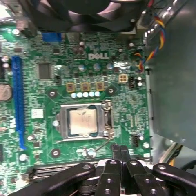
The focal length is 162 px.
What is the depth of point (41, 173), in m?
0.20
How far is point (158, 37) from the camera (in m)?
0.20
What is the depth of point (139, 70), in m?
0.22
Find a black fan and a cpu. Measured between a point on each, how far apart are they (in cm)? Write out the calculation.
Black fan: pixel (93, 12), depth ≈ 13.1 cm
Cpu: pixel (83, 122), depth ≈ 20.5 cm
Gap in the image plane ≈ 10.1 cm
Depth gap = 20.5 - 13.1 = 7.4 cm
Straight-line distance = √(gap in the image plane² + depth gap²) = √(10.1² + 7.4²) = 12.5 cm
